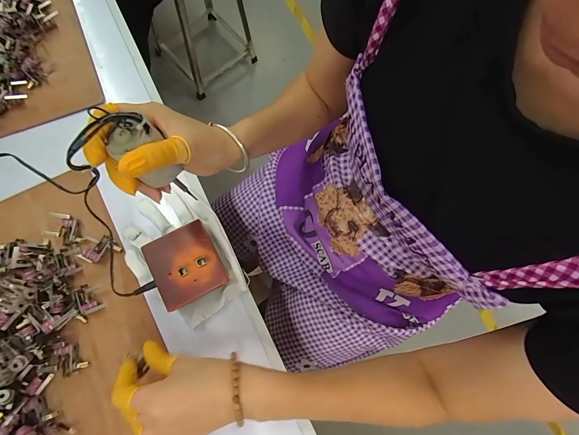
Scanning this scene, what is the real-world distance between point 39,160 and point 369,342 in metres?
0.572

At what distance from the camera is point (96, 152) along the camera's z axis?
0.216m

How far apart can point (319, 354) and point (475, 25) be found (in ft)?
1.563

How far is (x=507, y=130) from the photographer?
19.4 cm

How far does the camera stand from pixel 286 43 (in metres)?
1.422

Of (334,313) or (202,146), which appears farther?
(334,313)

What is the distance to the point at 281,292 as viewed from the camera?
0.549m

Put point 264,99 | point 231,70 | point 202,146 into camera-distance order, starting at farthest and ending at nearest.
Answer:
point 264,99 → point 231,70 → point 202,146

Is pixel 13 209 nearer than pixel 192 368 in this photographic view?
No

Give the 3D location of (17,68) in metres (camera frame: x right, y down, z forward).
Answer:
(-0.383, -0.209, 0.393)

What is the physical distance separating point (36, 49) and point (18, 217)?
25.3 centimetres

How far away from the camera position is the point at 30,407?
0.295 meters

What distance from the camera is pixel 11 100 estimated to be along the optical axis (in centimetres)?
38.4

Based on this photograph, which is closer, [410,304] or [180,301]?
[180,301]

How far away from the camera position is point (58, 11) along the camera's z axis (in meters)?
0.414

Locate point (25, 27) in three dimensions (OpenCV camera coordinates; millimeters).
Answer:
(-379, -272, 405)

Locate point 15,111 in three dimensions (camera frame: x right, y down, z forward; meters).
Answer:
(-0.385, -0.147, 0.390)

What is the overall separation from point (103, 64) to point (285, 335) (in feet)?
1.714

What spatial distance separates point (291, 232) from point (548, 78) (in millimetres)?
354

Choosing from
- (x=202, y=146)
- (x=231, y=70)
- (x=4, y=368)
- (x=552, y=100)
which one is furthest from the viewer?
(x=231, y=70)

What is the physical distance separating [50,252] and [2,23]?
0.330m

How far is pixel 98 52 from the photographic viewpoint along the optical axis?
1.407 ft

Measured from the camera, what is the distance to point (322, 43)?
338 mm
